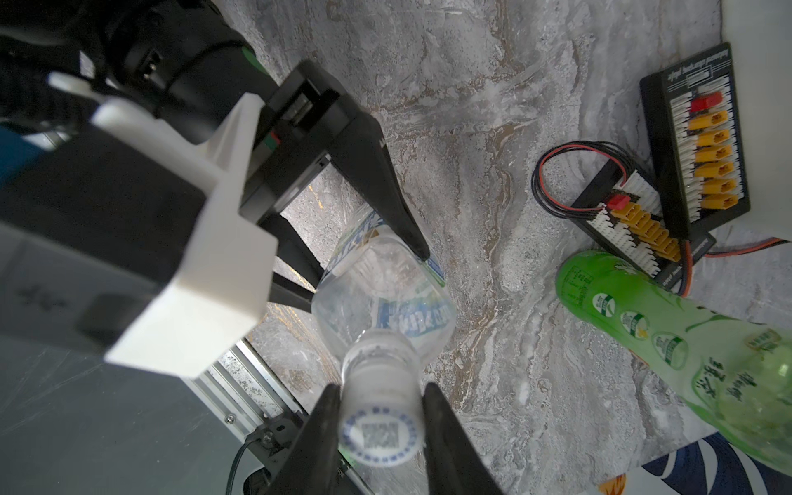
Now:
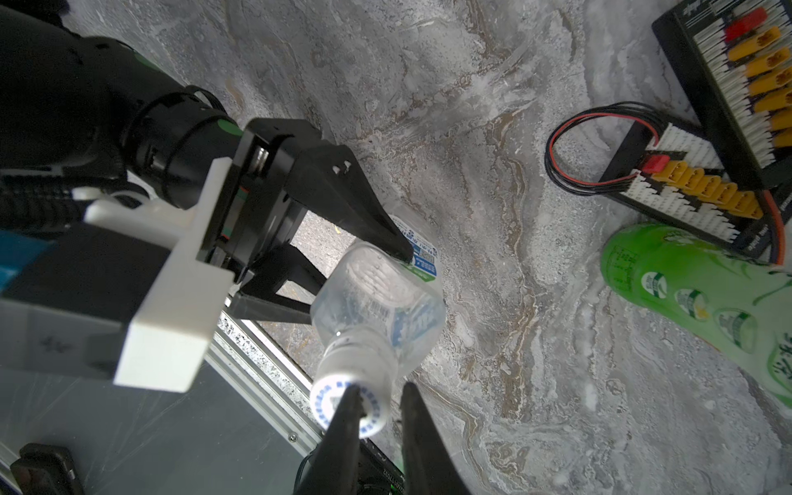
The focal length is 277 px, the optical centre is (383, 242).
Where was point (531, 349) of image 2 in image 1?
[485, 347]
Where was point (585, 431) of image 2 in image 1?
[513, 421]
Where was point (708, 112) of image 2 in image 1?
[663, 167]
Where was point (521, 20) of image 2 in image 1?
[540, 39]
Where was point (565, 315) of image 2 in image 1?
[519, 320]
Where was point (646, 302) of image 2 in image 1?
[591, 317]
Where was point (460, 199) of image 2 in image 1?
[451, 198]
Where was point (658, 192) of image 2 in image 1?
[613, 226]
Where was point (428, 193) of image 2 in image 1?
[422, 185]
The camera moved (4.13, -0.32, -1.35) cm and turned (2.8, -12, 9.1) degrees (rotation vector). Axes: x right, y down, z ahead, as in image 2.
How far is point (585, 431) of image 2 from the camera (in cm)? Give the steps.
In image 1: (513, 421)
Lens distortion: small, but non-square pixels can throw off triangulation
Estimated depth ≈ 31.5 cm
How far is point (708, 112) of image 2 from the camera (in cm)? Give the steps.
In image 1: (663, 167)
Lens distortion: small, but non-square pixels can throw off triangulation
Estimated depth ≈ 20.8 cm
